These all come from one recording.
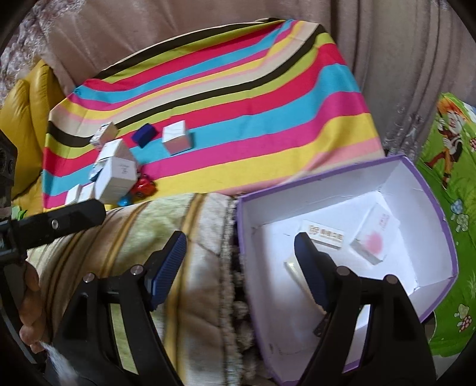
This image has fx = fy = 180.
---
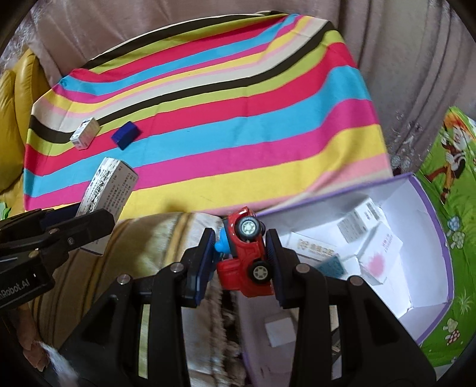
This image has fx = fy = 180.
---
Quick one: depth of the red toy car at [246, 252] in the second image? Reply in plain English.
It's about 3.6 inches away.

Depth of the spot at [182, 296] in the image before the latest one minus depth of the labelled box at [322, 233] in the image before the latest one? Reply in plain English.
Depth difference is -6.3 inches.

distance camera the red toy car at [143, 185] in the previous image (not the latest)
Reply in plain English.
Roughly 9.1 inches.

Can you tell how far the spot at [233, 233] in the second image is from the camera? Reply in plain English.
About 3.8 inches from the camera.

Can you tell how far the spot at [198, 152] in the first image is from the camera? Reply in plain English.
I'd estimate 11.3 inches.

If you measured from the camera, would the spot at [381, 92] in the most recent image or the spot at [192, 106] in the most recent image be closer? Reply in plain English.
The spot at [192, 106] in the most recent image is nearer the lens.

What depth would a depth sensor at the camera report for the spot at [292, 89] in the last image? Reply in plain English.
I'd say 11.2 inches.

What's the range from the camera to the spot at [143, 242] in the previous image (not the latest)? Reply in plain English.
Estimated at 5.6 inches.

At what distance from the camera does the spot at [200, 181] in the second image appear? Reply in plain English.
8.7 inches, roughly.

